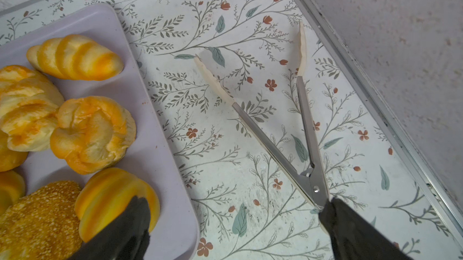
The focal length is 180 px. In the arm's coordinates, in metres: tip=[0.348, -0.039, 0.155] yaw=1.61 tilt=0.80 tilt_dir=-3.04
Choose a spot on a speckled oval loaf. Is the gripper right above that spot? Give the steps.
Speckled oval loaf: pixel (33, 224)
Spot straight below the gripper: (246, 188)
Error right in the picture ≈ -0.216 m
Error up in the picture ≈ -0.028 m
Picture right, in the arm's axes = (cos(yaw), sin(yaw)) = (cos(1.61), sin(1.61)) = (-0.039, 0.999)
Picture up, in the arm's axes = (-sin(yaw), cos(yaw)) = (-0.999, -0.039)
Move = error right × picture right + error up × picture up = -0.216 × (-0.039, 0.999) + (-0.028) × (-0.999, -0.039) = (0.036, -0.215) m
Target = tip + move = (0.348, -0.039) + (0.036, -0.215) = (0.384, -0.254) m
Distance to move = √(0.036² + (-0.215)²) = 0.218 m
Lined up (within 0.02 m)? 0.218 ≥ 0.02, so no
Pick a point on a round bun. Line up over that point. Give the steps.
Round bun: pixel (92, 134)
Spot straight below the gripper: (246, 188)
Error right in the picture ≈ -0.166 m
Error up in the picture ≈ 0.056 m
Picture right, in the arm's axes = (cos(yaw), sin(yaw)) = (cos(1.61), sin(1.61)) = (-0.039, 0.999)
Picture up, in the arm's axes = (-sin(yaw), cos(yaw)) = (-0.999, -0.039)
Move = error right × picture right + error up × picture up = -0.166 × (-0.039, 0.999) + 0.056 × (-0.999, -0.039) = (-0.049, -0.168) m
Target = tip + move = (0.348, -0.039) + (-0.049, -0.168) = (0.299, -0.207) m
Distance to move = √((-0.049)² + (-0.168)²) = 0.175 m
Lined up already (within 0.02 m)? 0.175 ≥ 0.02, so no
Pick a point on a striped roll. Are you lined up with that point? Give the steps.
Striped roll: pixel (75, 57)
Spot straight below the gripper: (246, 188)
Error right in the picture ≈ -0.226 m
Error up in the picture ≈ 0.158 m
Picture right, in the arm's axes = (cos(yaw), sin(yaw)) = (cos(1.61), sin(1.61)) = (-0.039, 0.999)
Picture up, in the arm's axes = (-sin(yaw), cos(yaw)) = (-0.999, -0.039)
Move = error right × picture right + error up × picture up = -0.226 × (-0.039, 0.999) + 0.158 × (-0.999, -0.039) = (-0.149, -0.232) m
Target = tip + move = (0.348, -0.039) + (-0.149, -0.232) = (0.199, -0.271) m
Distance to move = √((-0.149)² + (-0.232)²) = 0.276 m
Lined up (within 0.02 m)? 0.276 ≥ 0.02, so no
